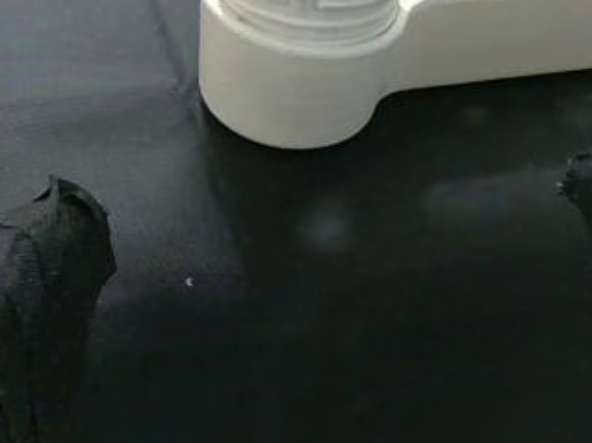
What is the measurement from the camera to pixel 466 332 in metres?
0.21

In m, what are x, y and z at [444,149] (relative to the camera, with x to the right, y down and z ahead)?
(0.046, -0.023, 0.232)

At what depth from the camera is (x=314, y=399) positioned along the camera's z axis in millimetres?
205

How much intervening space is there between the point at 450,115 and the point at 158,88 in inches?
3.75

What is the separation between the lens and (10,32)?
9.89 inches

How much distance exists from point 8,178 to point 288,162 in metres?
0.08

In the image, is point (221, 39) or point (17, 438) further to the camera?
point (221, 39)

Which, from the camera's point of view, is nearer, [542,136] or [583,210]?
[583,210]

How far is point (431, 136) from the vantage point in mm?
235

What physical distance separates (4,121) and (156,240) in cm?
6.5

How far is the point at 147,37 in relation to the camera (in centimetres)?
25.7

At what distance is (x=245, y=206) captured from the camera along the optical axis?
0.696ft

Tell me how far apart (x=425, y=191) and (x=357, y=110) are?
0.102ft

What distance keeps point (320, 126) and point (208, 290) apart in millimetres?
58

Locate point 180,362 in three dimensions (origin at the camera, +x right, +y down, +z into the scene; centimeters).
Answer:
(-2.8, 3.4, 18.9)

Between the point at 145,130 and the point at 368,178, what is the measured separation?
69 mm

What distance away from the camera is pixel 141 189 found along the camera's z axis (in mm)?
212

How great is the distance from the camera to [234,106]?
0.713 feet

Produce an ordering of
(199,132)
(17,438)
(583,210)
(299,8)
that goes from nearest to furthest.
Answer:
(17,438), (583,210), (299,8), (199,132)

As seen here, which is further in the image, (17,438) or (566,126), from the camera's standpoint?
(566,126)

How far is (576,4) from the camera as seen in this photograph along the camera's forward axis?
0.24 metres

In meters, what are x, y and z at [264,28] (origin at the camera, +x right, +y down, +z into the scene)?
(-0.008, -0.050, 0.191)

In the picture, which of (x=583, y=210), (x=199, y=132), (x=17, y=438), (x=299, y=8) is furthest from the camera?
(x=199, y=132)
